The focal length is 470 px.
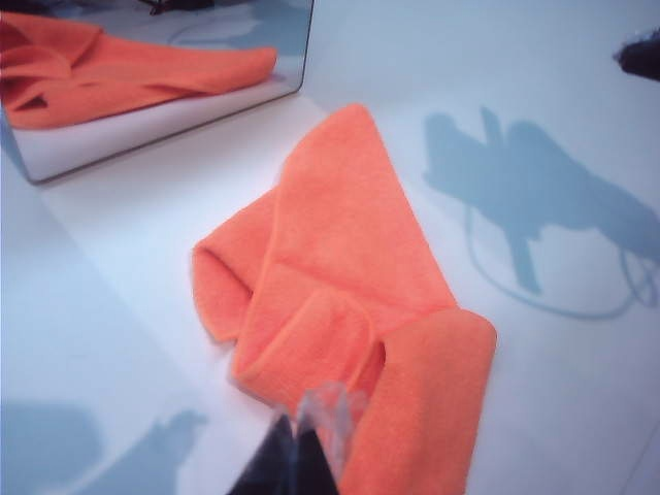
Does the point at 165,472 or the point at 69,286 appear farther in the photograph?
the point at 69,286

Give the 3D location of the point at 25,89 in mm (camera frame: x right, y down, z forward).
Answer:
(-138, -70, 207)

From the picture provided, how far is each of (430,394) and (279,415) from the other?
0.246ft

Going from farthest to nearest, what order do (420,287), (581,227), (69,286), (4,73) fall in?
(581,227)
(420,287)
(69,286)
(4,73)

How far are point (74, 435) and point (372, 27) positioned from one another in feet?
1.323

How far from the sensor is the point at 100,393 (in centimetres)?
20.9

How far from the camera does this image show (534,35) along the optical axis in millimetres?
582

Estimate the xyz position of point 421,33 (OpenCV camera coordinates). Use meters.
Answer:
(0.083, -0.217, 0.473)

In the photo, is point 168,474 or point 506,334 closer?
point 168,474

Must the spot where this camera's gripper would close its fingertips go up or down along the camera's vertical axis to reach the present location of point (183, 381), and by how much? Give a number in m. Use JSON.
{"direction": "down", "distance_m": 0.026}

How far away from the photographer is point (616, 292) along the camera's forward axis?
402 millimetres

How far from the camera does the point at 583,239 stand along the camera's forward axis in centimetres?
41.9

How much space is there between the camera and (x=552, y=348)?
0.339 m

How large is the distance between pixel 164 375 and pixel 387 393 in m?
0.105

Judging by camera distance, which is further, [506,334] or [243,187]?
[506,334]

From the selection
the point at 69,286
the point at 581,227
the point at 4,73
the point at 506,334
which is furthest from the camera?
the point at 581,227

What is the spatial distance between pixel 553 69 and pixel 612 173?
14.9 cm

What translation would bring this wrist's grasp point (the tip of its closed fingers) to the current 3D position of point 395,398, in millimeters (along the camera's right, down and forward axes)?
(34, 29, 114)

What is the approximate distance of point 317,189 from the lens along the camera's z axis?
30.0 cm

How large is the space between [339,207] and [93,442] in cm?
18.3

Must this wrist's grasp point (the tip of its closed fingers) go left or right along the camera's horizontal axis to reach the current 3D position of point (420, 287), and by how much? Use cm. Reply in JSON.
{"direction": "right", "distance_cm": 6.0}

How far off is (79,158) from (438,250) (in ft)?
0.766

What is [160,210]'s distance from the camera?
26.3 centimetres

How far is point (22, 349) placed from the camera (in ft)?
0.671

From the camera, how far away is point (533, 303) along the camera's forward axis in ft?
1.160

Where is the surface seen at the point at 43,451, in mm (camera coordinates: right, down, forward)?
(-120, 82, 190)

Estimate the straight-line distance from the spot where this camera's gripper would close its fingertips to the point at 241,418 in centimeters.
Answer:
14.4
